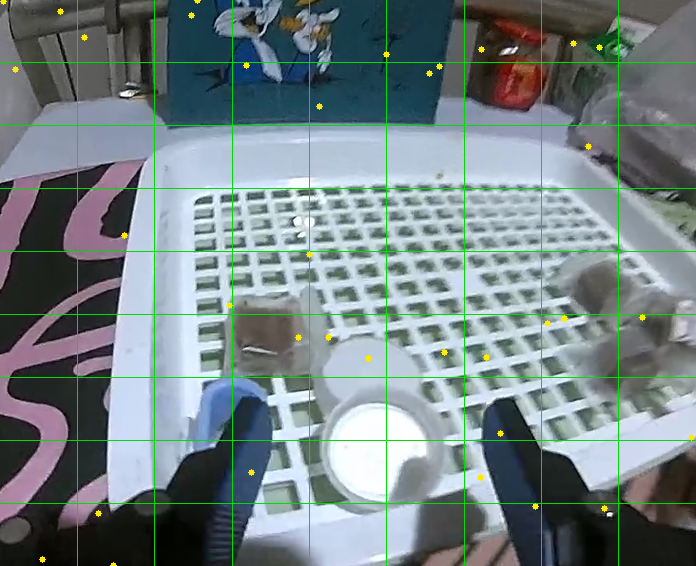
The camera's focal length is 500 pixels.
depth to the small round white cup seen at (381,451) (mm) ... 156
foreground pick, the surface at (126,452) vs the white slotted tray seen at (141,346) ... surface at (126,452)
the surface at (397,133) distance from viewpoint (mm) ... 325
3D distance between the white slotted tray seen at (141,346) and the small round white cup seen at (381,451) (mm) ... 89
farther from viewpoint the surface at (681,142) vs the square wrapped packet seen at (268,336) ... surface at (681,142)
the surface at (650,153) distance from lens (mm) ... 408
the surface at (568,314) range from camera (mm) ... 234
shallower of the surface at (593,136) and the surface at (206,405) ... surface at (206,405)
